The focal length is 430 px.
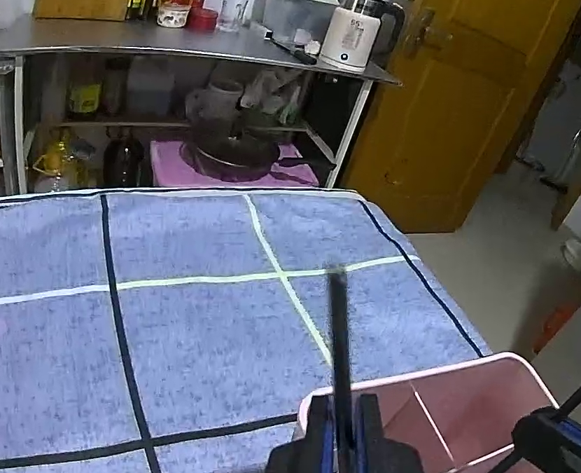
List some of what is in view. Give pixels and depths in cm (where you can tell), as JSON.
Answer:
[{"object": "pink divided utensil holder", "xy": [529, 375], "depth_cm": 21.5}, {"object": "black chopstick", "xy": [338, 334]}, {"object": "yellow door", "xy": [486, 26], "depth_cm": 135.6}]

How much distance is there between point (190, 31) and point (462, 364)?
130.6 cm

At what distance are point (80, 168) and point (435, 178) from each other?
1.435 meters

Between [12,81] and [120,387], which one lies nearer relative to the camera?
[120,387]

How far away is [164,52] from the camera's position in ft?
3.285

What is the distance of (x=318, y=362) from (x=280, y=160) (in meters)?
1.106

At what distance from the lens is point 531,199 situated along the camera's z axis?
3.023 meters

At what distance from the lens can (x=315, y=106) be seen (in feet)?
5.294

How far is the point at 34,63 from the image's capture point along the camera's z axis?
105.7 cm

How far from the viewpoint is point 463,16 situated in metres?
1.300

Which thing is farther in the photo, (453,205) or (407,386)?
(453,205)

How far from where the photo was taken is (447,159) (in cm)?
176.7

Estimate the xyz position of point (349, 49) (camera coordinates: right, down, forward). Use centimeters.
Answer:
(15.8, -55.2, 117.2)

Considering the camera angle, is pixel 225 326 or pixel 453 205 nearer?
pixel 225 326

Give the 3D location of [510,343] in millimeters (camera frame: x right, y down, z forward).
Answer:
(899, 421, 1560)

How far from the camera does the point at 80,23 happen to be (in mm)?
1091

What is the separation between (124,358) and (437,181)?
1.746 metres

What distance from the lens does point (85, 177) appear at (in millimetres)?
1425
